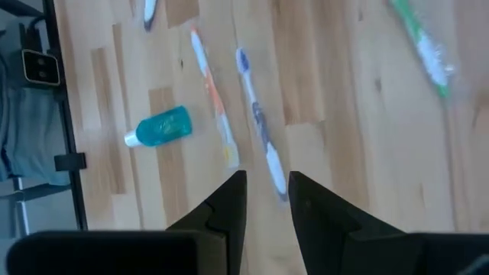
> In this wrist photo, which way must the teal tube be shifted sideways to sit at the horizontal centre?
Right.
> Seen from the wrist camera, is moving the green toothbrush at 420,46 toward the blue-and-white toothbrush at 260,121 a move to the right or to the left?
Left.
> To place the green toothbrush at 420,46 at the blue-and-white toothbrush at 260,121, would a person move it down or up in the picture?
Down.
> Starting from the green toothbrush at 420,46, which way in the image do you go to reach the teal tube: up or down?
Down.
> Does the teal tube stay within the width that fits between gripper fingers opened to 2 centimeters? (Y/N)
N.
